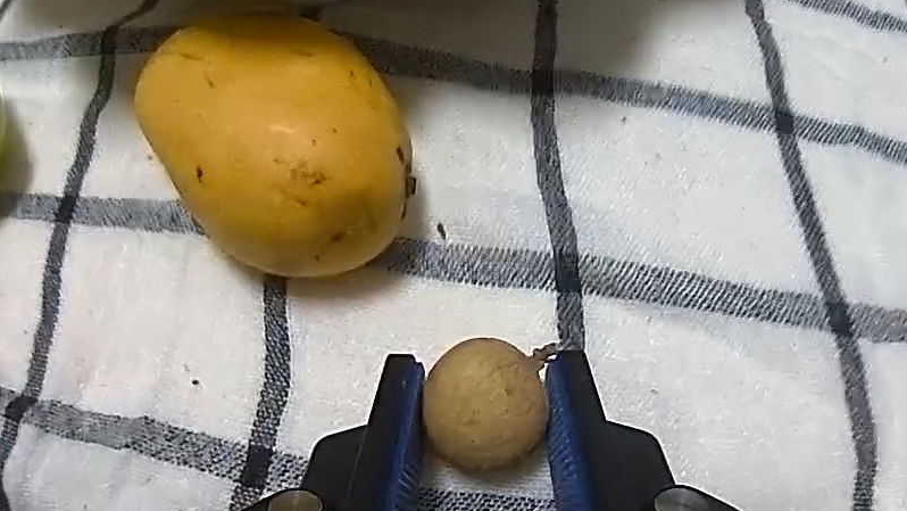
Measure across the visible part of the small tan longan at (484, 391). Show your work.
Physical span: about 2.2 cm
Edge pixels: (484, 338), (484, 471)
Span in pixels = 471 - 338 = 133 px
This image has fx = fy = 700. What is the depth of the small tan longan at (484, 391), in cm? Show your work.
Depth = focal length * physical span / span in pixels = 700 * 2.2 / 133 = 11.6 cm
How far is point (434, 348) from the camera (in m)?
0.137
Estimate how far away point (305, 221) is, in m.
0.121
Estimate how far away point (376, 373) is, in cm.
13.4
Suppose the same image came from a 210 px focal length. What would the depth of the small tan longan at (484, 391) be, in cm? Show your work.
Depth = focal length * physical span / span in pixels = 210 * 2.2 / 133 = 3.5 cm
